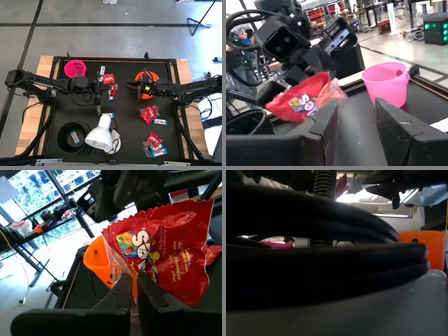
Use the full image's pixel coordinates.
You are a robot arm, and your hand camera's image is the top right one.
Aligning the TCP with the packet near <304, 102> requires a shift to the left.
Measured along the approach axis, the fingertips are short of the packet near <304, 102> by 3.4 centimeters.
